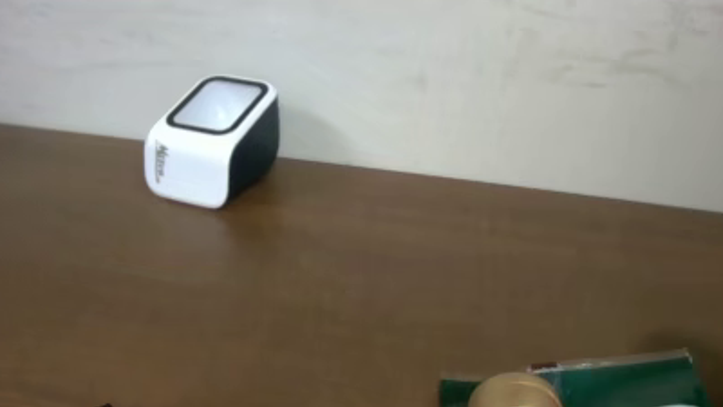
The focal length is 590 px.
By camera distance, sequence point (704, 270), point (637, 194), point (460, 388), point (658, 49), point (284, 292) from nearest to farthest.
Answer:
1. point (460, 388)
2. point (284, 292)
3. point (704, 270)
4. point (658, 49)
5. point (637, 194)

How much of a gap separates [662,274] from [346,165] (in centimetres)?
33.4

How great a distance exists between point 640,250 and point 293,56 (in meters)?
0.384

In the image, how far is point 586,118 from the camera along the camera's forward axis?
1.873 ft

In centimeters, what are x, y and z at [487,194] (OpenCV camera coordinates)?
(12.8, -0.9, 58.9)

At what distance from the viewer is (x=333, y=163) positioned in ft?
2.127

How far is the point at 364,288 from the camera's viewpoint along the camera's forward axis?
1.425ft

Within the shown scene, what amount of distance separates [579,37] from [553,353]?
0.314m

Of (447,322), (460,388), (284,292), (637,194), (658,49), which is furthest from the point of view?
(637,194)

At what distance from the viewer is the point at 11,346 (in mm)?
368

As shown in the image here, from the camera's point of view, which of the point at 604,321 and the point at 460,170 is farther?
the point at 460,170

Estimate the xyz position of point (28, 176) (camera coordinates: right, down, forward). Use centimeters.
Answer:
(-32.2, -2.5, 59.0)

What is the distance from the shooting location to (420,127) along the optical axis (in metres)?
0.614

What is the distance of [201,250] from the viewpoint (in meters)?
0.477

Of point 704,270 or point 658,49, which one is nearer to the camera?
point 704,270

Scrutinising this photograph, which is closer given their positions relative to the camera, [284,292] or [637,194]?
[284,292]

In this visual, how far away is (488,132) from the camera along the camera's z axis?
1.966ft

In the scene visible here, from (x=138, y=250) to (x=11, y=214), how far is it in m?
0.135

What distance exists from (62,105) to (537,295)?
0.573 metres

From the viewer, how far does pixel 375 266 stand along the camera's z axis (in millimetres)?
461

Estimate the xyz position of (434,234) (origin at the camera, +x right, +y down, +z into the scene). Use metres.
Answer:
(0.065, 0.028, 0.514)

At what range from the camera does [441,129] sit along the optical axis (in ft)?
2.000

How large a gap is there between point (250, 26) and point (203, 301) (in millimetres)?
314
